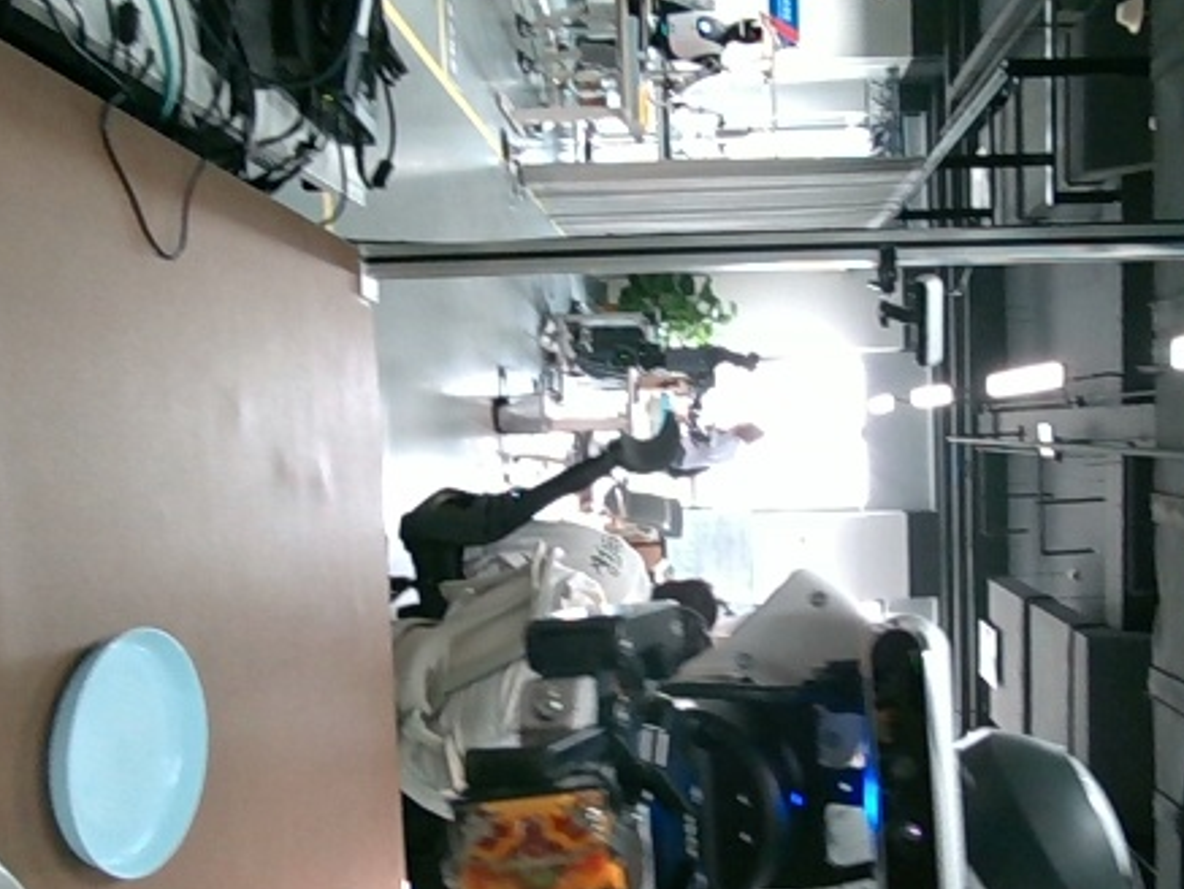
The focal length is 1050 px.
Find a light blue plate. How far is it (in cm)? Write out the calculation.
Position in the image: (128, 746)
Endpoints: (128, 632), (128, 876)
Apparent size = 876 - 632 = 244 px
Real size ≈ 18.3 cm
Depth = focal length · real size / apparent size = 1050 · 18.3 / 244 = 78.8 cm
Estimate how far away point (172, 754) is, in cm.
85.8
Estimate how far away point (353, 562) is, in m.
1.36
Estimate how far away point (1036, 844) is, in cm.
41.8
